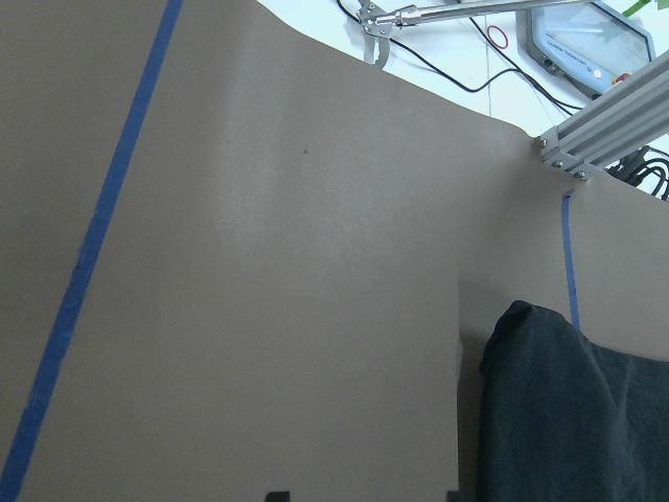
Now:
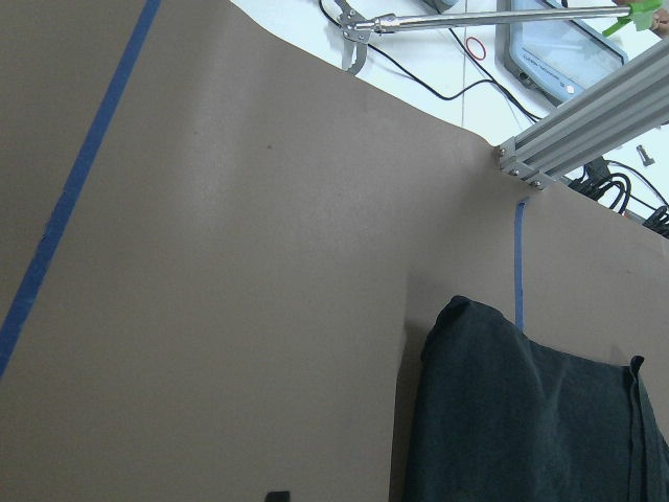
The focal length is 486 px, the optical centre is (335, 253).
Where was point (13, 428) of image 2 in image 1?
[58, 477]
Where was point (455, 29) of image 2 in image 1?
[475, 18]
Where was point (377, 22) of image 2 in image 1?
[398, 15]
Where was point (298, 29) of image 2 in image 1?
[317, 27]
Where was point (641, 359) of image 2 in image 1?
out of view
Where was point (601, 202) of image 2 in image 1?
[642, 189]
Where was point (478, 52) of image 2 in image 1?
[500, 41]
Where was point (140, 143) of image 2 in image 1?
[171, 156]
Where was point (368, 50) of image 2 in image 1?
[390, 45]
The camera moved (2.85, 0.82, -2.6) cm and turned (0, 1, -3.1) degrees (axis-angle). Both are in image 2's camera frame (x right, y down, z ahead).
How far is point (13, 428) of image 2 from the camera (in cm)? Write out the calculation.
Match in image 1: (58, 477)
Lens distortion: small
Without the rotation = (58, 477) rotated by (0, -1, 3.1) degrees = (35, 464)
Parallax in y = 464 - 428 = 36 px
Pixels from centre = 464 - 253 = 211 px
Depth = (focal length * move down - pixels from centre * move ahead) / parallax = (486 * 0.82 - 211 * (-2.6)) / 36 = (398.52 - (-548.6)) / 36 = 947.12 / 36 = 26.3 cm
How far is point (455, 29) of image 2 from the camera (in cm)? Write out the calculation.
Match in image 1: (475, 18)
Lens distortion: small
Without the rotation = (475, 18) rotated by (0, -1, 3.1) degrees = (478, 27)
Parallax in x = 478 - 455 = 23 px
Pixels from centre = 478 - 335 = 143 px
Depth = (focal length * move right - pixels from centre * move ahead) / parallax = (486 * 2.85 - 143 * (-2.6)) / 23 = (1385.1 - (-371.8)) / 23 = 1756.9 / 23 = 76.4 cm
